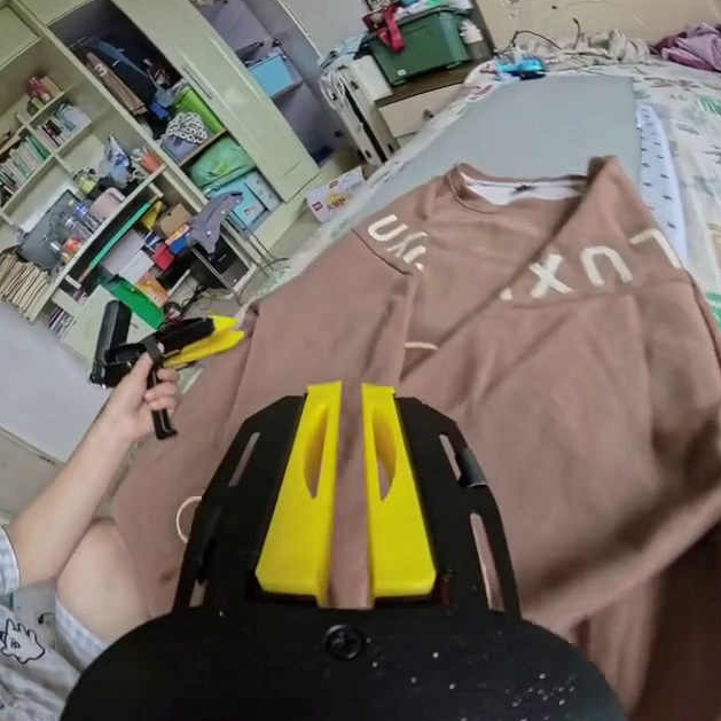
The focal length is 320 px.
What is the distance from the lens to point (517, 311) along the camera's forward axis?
1.209ft

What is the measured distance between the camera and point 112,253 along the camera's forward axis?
2.39 meters

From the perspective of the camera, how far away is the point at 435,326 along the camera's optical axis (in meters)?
0.43

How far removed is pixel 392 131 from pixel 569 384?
2.60 m

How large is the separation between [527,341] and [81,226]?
316.4cm

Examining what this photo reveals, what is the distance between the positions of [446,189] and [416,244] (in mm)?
185

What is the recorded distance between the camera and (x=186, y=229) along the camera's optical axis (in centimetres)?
252.8

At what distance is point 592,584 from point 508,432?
0.515 feet

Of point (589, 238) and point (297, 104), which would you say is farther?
point (297, 104)

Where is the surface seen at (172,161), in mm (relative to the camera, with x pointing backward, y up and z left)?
(-2265, 1795, 1615)

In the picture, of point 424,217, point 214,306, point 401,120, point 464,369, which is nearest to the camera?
point 464,369

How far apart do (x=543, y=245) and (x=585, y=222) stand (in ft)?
0.23

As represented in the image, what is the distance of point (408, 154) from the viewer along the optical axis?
3.378ft

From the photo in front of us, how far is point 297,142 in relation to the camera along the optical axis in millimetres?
2964

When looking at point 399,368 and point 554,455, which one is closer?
point 554,455

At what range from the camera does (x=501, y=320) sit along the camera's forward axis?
372 mm

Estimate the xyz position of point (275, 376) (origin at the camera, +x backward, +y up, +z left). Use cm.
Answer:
(-49.8, -2.4, 13.4)

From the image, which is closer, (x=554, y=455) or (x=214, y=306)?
(x=554, y=455)

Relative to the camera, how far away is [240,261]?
2.84 m

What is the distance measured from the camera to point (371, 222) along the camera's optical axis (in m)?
0.68

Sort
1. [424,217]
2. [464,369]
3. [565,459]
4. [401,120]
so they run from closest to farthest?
[565,459], [464,369], [424,217], [401,120]

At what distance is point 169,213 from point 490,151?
2.83m

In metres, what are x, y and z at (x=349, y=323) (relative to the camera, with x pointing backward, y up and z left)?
(-0.502, 0.058, 0.018)
